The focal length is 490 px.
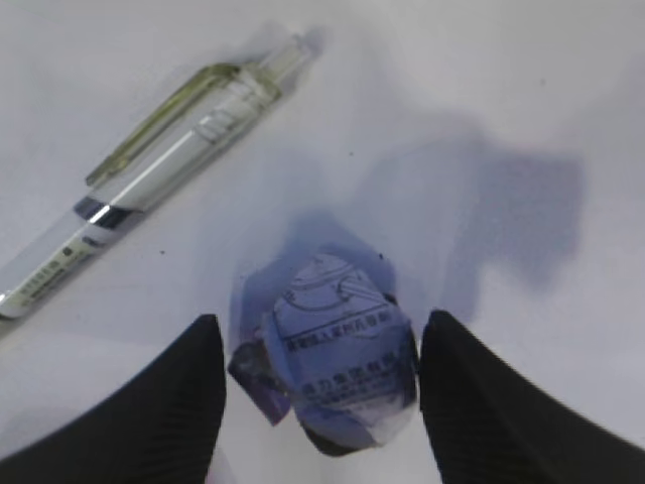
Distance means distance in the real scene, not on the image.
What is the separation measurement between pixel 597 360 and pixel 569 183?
0.162 ft

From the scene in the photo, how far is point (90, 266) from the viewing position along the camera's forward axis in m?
0.125

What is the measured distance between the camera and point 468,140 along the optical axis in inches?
4.63

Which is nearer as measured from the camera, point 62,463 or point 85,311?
point 62,463

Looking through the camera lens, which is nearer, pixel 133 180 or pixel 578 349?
pixel 133 180

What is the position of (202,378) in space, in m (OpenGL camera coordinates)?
(-0.023, -0.029, -0.093)

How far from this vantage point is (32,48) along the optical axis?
0.111 metres

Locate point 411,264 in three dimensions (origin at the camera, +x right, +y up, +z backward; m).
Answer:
(0.022, -0.011, -0.126)

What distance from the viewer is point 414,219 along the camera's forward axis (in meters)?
0.122

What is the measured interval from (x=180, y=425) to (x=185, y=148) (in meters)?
0.058

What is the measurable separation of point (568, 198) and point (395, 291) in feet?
0.157

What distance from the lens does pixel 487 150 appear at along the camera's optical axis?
118mm

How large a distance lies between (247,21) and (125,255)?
6.4 cm

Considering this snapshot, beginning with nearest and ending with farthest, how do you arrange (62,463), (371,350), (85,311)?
(62,463)
(371,350)
(85,311)

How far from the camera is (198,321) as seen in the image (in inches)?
4.27

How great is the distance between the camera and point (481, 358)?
0.095 meters

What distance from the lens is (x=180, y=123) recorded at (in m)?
0.109

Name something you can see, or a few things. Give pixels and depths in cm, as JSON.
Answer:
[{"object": "crumpled paper ball", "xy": [339, 367], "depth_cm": 10.9}, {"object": "green pen", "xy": [152, 176], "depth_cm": 11.1}]
